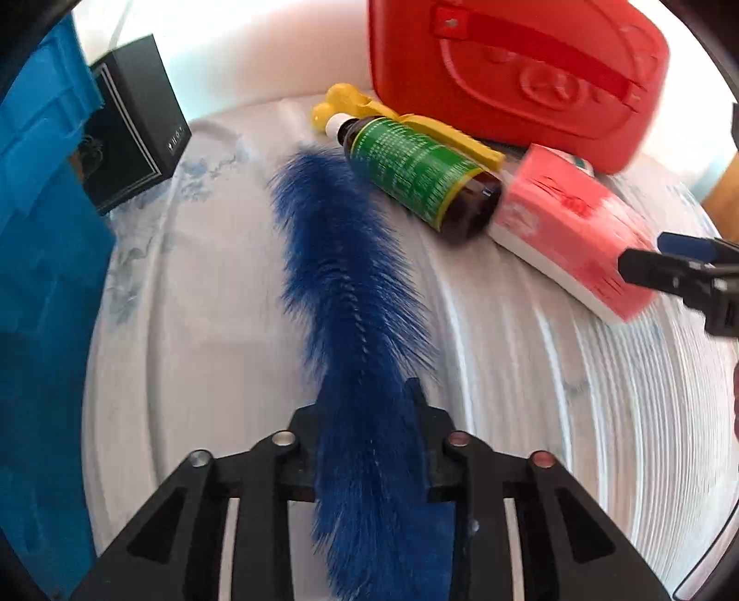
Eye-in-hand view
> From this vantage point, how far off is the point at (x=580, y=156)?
About 19 cm from the camera.
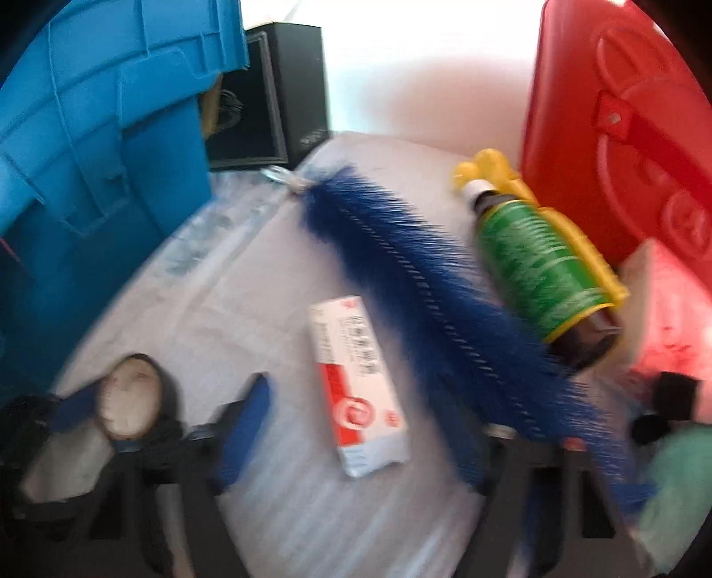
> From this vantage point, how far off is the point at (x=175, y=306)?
About 16 cm from the camera.
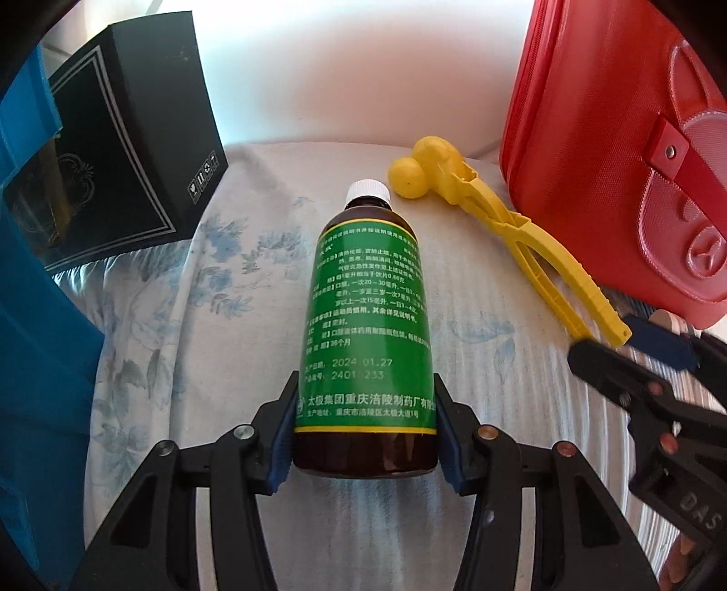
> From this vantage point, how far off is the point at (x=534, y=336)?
About 16 cm from the camera.
